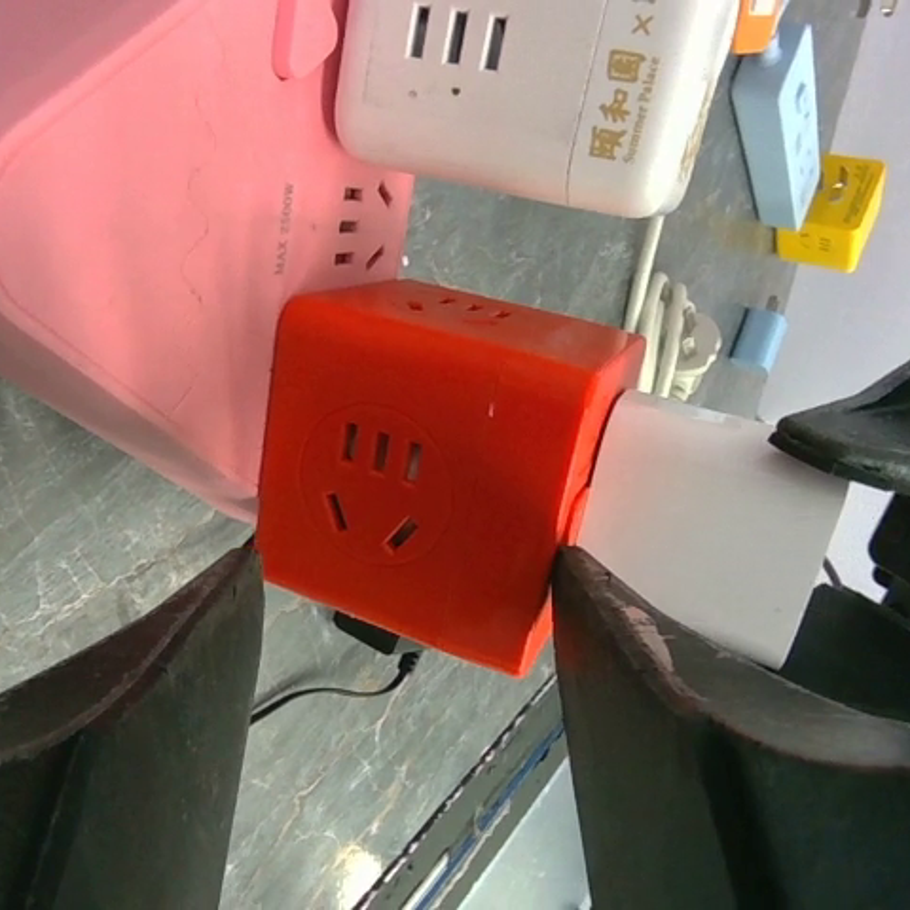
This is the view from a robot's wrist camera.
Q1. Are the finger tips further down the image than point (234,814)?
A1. No.

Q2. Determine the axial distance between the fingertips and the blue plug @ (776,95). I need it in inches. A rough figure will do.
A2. About 13 in, forward only.

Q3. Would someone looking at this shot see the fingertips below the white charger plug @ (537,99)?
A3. Yes.

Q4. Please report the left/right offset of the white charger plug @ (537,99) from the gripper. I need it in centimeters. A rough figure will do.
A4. For the white charger plug @ (537,99): 2 cm to the right.

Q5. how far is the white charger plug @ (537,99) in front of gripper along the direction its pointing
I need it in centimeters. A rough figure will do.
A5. Still 4 cm.

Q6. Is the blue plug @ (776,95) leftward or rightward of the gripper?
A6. Right, judging by the image.

